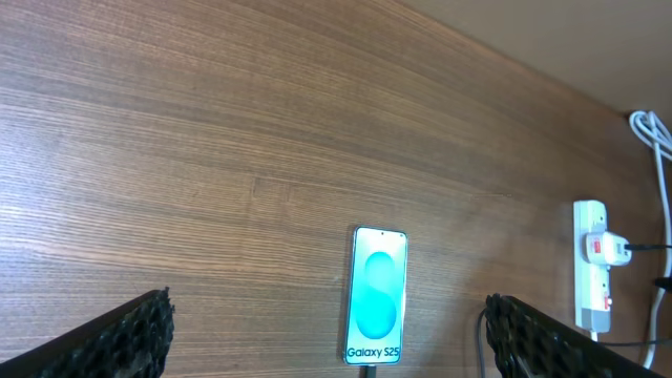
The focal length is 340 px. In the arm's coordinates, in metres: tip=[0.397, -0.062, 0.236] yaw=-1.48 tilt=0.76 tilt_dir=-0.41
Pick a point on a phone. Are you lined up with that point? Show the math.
Phone: at (376, 306)
Spot straight below the gripper: (223, 270)
Offset right in the image ≈ 0.164 m
Offset up in the image ≈ -0.039 m
Image right, in the arm's axes = (cos(yaw), sin(yaw)) = (cos(-1.48), sin(-1.48)) = (0.091, -0.996)
Image up, in the arm's axes = (-sin(yaw), cos(yaw)) = (0.996, 0.091)
Move = offset right × image right + offset up × image up = 0.164 × (0.091, -0.996) + (-0.039) × (0.996, 0.091) = (-0.024, -0.167) m
Target = tip + move = (0.397, -0.062) + (-0.024, -0.167) = (0.373, -0.229) m
Length of the move = √((-0.024)² + (-0.167)²) = 0.169 m
Lined up (within 0.02 m)? 0.169 ≥ 0.02, so no
